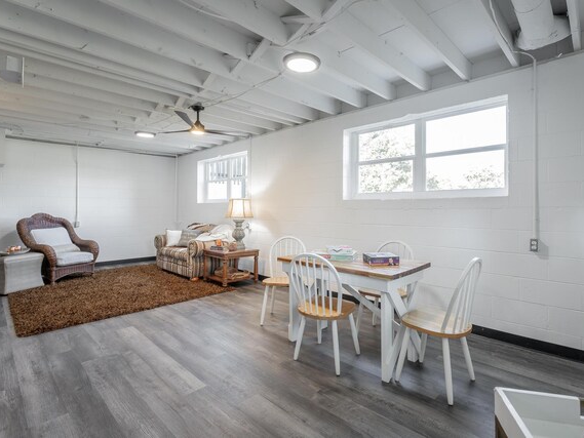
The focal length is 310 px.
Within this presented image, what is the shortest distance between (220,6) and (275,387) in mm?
2435

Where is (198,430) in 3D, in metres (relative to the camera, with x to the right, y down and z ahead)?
(-0.49, 1.12, 1.68)

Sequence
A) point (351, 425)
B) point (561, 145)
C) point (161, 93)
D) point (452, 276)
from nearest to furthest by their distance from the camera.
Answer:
point (351, 425), point (561, 145), point (452, 276), point (161, 93)

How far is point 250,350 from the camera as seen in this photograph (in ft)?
8.51

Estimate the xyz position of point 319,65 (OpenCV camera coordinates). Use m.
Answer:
(0.23, -1.28, 2.60)

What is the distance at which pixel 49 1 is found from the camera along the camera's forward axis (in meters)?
1.99

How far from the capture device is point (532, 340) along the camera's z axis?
2594mm

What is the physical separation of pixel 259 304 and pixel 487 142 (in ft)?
9.84

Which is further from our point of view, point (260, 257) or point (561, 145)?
point (260, 257)

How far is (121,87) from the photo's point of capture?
11.0 feet

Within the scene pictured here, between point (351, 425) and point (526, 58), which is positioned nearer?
point (351, 425)

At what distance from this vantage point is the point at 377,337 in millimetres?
2815

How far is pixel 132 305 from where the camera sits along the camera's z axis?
3729 mm

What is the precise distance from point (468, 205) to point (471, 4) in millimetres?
1623

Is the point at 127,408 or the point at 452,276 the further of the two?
the point at 452,276

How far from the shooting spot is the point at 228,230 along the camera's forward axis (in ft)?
18.1

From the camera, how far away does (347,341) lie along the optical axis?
109 inches

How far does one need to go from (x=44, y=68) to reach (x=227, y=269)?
3027 mm

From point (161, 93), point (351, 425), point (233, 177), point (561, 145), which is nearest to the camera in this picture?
point (351, 425)

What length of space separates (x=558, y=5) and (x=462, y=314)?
2.22m

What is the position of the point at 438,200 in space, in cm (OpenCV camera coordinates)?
(148, -19, 311)

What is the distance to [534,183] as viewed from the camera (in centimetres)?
257

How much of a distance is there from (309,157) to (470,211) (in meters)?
2.20
